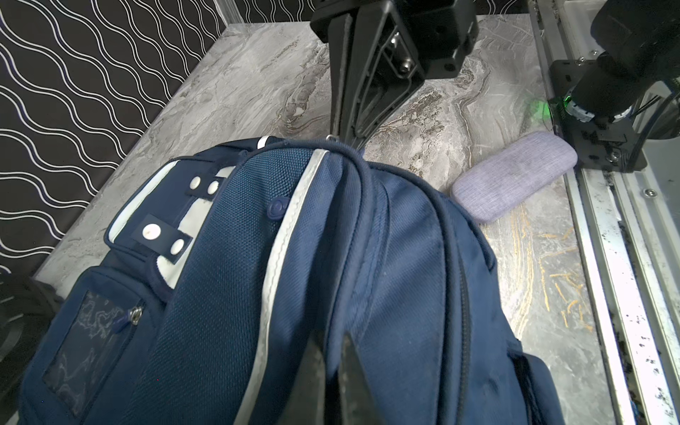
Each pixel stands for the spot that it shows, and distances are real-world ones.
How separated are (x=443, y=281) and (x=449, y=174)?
10.54 inches

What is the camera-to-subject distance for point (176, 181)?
0.950ft

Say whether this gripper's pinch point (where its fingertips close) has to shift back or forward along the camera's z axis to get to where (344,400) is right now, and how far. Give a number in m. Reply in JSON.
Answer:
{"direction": "back", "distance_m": 0.036}

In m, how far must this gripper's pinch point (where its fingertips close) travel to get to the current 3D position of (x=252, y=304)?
0.04

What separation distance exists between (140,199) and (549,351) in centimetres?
47.6

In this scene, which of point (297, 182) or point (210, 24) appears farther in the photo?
point (210, 24)

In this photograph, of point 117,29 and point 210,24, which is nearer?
point 117,29

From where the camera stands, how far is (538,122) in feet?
1.13

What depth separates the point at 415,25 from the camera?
14.8 centimetres

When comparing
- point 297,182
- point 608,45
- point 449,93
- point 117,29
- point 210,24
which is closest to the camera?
point 297,182

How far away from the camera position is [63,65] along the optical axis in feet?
1.26

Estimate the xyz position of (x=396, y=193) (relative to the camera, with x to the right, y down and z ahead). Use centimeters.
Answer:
(3.1, -0.6, 12.1)

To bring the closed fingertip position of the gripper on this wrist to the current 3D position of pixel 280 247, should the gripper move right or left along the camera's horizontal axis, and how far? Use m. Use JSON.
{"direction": "left", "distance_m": 0.024}

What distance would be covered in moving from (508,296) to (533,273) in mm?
39

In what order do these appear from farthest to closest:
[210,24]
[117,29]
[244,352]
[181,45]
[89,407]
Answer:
[210,24] > [181,45] > [117,29] > [89,407] > [244,352]

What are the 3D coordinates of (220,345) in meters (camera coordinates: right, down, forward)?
(-0.048, 0.054, 0.097)

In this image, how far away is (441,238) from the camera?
102mm

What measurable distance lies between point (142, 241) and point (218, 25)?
627mm

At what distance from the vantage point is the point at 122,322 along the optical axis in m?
0.23

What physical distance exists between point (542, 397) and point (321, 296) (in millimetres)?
204

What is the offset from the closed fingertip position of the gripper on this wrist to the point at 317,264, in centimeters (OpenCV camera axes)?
(-0.8, -2.7, 0.5)

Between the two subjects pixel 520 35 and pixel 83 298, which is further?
pixel 520 35

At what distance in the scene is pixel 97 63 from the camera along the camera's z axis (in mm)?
424

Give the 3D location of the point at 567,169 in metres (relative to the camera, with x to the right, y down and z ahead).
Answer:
(0.268, -0.038, 0.276)

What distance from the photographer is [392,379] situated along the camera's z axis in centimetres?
8.3

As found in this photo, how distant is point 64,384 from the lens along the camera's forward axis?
251 mm

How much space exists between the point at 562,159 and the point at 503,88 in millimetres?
167
